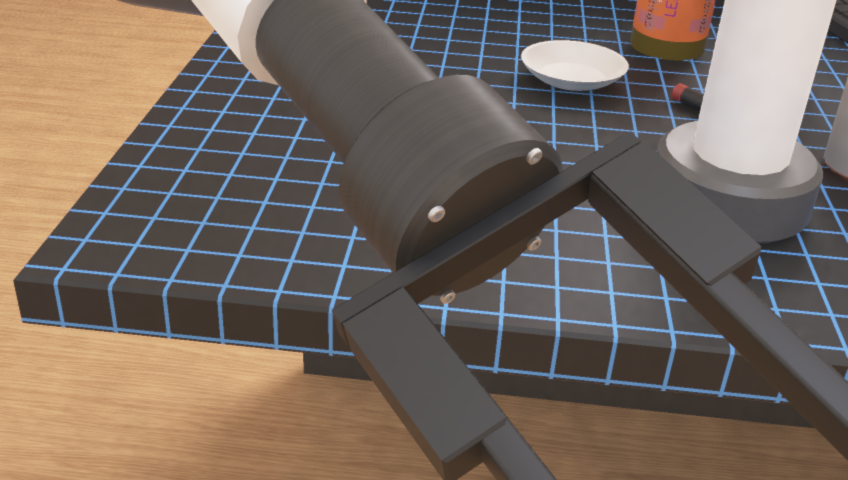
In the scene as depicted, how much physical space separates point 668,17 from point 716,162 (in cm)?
24.4

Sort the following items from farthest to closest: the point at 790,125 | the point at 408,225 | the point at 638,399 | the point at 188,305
1. the point at 638,399
2. the point at 790,125
3. the point at 188,305
4. the point at 408,225

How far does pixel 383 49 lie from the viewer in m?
0.314

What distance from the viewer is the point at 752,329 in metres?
0.259

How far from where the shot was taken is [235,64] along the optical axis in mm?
707

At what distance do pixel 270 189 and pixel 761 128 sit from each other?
0.890 ft

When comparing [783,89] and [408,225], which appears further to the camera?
[783,89]

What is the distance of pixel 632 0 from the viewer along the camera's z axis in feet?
2.864

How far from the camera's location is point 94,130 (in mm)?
1997

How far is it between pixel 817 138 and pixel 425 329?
18.70 inches

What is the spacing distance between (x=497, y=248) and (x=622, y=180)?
0.139 ft

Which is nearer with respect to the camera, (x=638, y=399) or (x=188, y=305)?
(x=188, y=305)

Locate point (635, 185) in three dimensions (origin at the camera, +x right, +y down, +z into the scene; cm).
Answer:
(6.3, -1.6, 28.9)

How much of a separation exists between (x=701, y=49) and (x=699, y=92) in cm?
10.1

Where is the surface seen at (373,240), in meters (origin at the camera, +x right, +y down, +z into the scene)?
(-0.015, 0.000, 0.293)

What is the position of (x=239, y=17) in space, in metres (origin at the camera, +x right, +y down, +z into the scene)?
(-0.064, -0.077, 0.338)

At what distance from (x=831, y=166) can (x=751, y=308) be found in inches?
15.20

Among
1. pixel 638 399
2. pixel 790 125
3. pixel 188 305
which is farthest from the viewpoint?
pixel 638 399

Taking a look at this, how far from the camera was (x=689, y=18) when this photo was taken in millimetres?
739

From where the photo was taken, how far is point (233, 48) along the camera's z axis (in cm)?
35.0

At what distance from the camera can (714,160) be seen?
1.753ft

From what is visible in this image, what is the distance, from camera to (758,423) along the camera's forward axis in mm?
1356
